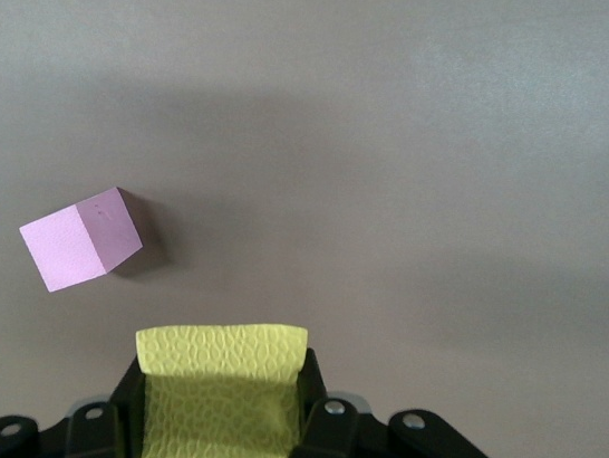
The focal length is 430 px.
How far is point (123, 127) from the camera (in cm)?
37.4
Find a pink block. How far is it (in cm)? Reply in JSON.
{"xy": [79, 241], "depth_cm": 33.6}
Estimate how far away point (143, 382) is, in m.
0.135
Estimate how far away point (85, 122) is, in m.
0.381
